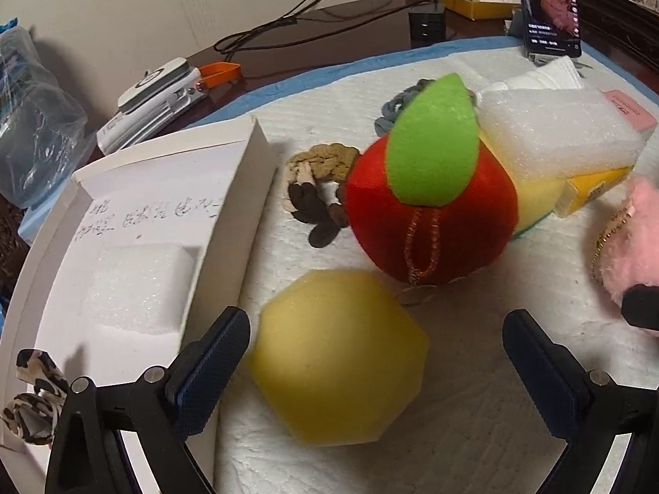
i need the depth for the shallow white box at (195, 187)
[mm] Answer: 199 millimetres
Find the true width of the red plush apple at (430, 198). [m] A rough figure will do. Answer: 0.06 metres
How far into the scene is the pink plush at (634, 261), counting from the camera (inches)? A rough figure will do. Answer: 3 inches
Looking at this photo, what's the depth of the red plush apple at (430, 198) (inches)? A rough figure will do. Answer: 4 inches
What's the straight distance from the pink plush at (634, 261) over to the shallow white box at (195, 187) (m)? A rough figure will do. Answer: 0.26 metres
